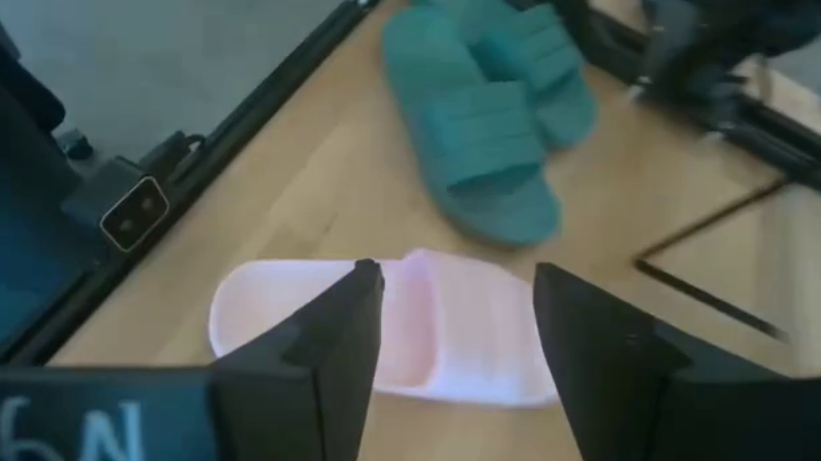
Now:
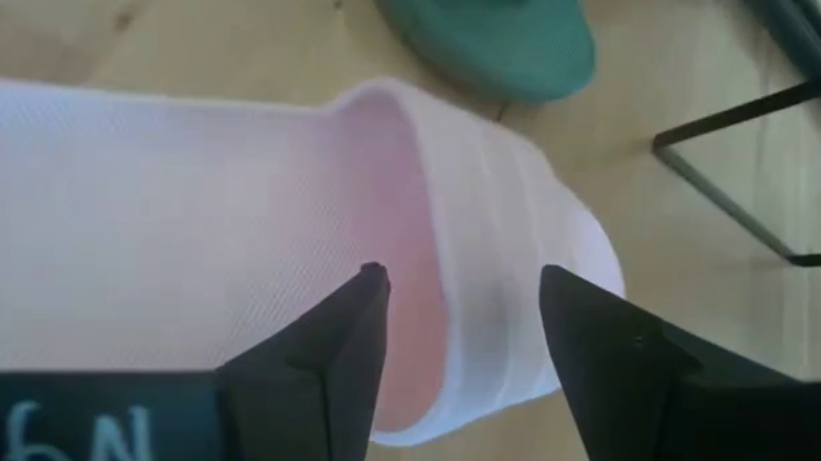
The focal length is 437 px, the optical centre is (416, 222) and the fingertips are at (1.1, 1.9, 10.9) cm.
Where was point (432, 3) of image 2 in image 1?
[458, 205]
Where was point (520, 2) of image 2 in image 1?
[511, 192]
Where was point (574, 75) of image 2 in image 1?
[545, 229]
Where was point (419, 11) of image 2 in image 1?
[450, 210]
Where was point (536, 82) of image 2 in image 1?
[522, 236]
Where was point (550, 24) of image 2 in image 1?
[528, 203]
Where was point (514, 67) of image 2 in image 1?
[507, 229]
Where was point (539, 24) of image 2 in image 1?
[521, 204]
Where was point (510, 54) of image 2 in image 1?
[505, 223]
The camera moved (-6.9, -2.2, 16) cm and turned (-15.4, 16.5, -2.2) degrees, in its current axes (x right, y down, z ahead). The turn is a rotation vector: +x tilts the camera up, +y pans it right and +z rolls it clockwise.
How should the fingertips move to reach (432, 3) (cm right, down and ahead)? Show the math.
In image 1: (458, 205)
Lens distortion: small
Corrected for the turn = (458, 205) rotated by (15.4, -16.5, 2.2) degrees = (332, 80)
Parallax in x = 332 - 432 = -100 px
Pixels from centre = 332 - 416 = -84 px
Depth = (focal length × move right - pixels from centre × move ahead) / parallax = (437 × (-6.9) - (-84) × 16) / (-100) = (-3015.3 - (-1344)) / (-100) = -1671.3 / (-100) = 16.7 cm
Right of the camera = (x - centre x) × depth / focal length = (432 - 416) × 16.7 / 437 = 0.6 cm
Down from the camera = (y - centre y) × depth / focal length = (3 - 222) × 16.7 / 437 = -8.4 cm
From the fingertips = (right, down, depth) - fingertips = (0.6, -8.4, 16.7) - (1.1, 1.9, 10.9) = (-0.5, -10.3, 5.8) cm
Between the fingers? no
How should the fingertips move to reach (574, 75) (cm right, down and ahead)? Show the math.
In image 1: (545, 229)
Lens distortion: small
Corrected for the turn = (545, 229) rotated by (15.4, -16.5, 2.2) degrees = (419, 113)
Parallax in x = 419 - 574 = -155 px
Pixels from centre = 419 - 416 = 3 px
Depth = (focal length × move right - pixels from centre × move ahead) / parallax = (437 × (-6.9) - 3 × 16) / (-155) = (-3015.3 - 48) / (-155) = -3063.3 / (-155) = 19.8 cm
Right of the camera = (x - centre x) × depth / focal length = (574 - 416) × 19.8 / 437 = 7.2 cm
Down from the camera = (y - centre y) × depth / focal length = (75 - 222) × 19.8 / 437 = -6.7 cm
From the fingertips = (right, down, depth) - fingertips = (7.2, -6.7, 19.8) - (1.1, 1.9, 10.9) = (6.1, -8.6, 8.9) cm
Between the fingers? no
